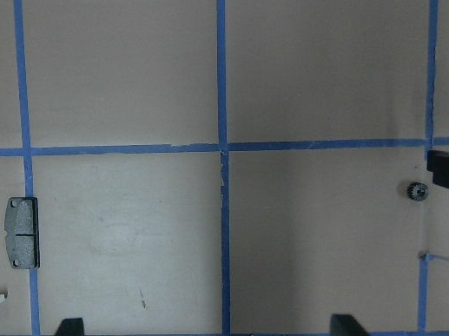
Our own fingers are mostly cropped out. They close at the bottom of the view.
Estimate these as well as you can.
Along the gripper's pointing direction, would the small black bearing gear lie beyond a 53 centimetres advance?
No.
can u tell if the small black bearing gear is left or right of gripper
Right.
